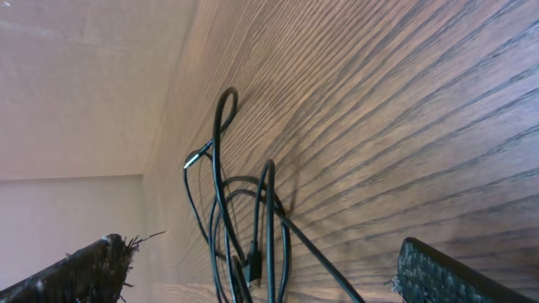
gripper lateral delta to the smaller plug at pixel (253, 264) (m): left by 0.013
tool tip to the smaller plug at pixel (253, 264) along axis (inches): 4.4
